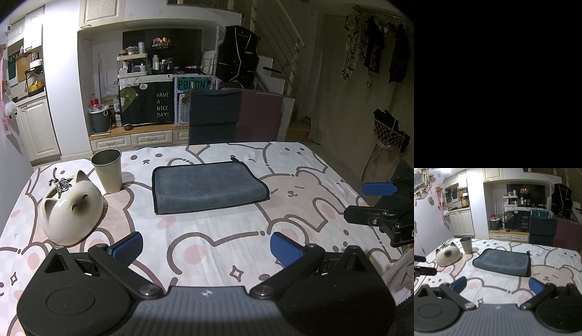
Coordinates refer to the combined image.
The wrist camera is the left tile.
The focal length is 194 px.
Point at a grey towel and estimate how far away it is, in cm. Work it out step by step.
Position in the image: (207, 187)
Opposite edges: (152, 192), (259, 179)
Apparent size = √((259 - 152)² + (192 - 179)²) = 108 px
Actual size ≈ 30.2 cm
Distance = focal length · actual size / apparent size = 194 · 30.2 / 108 = 54.2 cm
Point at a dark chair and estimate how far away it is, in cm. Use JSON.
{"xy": [213, 116], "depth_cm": 127.6}
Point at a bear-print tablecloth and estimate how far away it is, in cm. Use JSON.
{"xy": [297, 186], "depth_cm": 57.4}
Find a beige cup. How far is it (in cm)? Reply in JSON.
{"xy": [107, 170], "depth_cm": 43.4}
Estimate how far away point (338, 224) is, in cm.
45.2
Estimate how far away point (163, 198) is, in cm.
44.4
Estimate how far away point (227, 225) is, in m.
0.437
